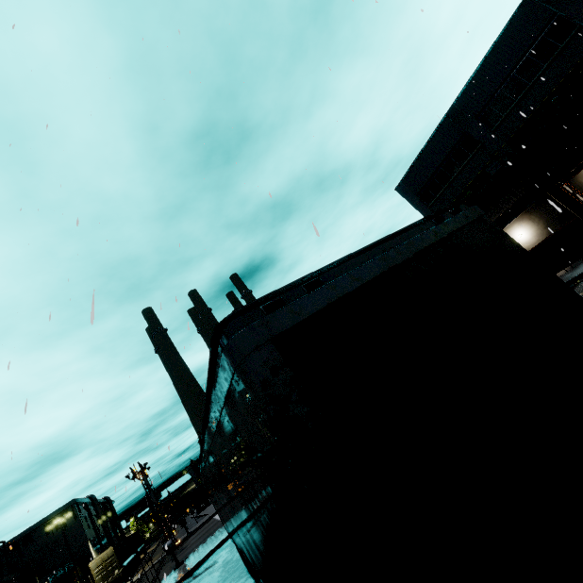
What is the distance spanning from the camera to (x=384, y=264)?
2.00 m

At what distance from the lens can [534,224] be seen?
80.5 ft

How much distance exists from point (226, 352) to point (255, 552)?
569 cm

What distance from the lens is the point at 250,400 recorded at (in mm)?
1557

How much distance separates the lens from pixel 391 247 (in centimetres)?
219

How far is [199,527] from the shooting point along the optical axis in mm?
33983

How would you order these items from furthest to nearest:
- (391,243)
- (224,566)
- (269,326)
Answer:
(224,566)
(391,243)
(269,326)

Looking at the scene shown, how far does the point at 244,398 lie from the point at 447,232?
1.97 m

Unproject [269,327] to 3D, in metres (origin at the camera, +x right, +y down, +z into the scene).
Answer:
(-0.11, 0.18, 1.53)

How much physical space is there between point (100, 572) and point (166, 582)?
25672mm

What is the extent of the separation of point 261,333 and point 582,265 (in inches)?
840

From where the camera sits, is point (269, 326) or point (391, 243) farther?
point (391, 243)

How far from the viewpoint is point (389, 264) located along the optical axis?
201 centimetres

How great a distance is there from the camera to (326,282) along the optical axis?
1.86 meters

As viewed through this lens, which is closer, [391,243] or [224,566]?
[391,243]

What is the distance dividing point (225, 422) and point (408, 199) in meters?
33.9

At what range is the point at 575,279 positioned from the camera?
14826 mm

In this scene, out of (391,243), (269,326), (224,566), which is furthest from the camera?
(224,566)

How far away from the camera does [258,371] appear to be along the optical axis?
1436mm

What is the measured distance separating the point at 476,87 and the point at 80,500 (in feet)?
289

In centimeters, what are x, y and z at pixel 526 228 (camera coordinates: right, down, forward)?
(1957, -520, 2505)

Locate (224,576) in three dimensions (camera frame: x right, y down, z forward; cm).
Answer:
(-291, 1245, 1323)
